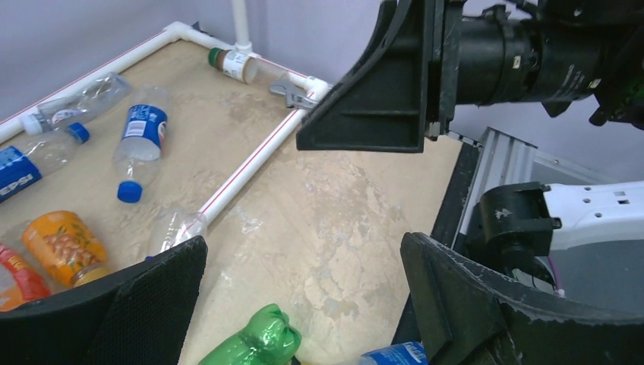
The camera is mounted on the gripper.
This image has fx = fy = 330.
I need to know if pixel (357,177) is closer than 80 cm to the camera. Return a boolean.
=> true
please estimate depth for pixel (500,347)
Report lengths in centimetres. Leave out the unit.
=> 7.3
Can you tell how far pixel (587,277) is from the camera in centimetres? Leave out the unit.
=> 48.2
Report the depth value at pixel (307,196). Report lengths in centimetres. Leave out the unit.
=> 52.9
Say whether pixel (104,96) sits closer to the lens than pixel (429,90) does. Return a boolean.
=> false
At what distance from the camera does pixel (485,206) appear in centimetres? Leave out the unit.
=> 40.0
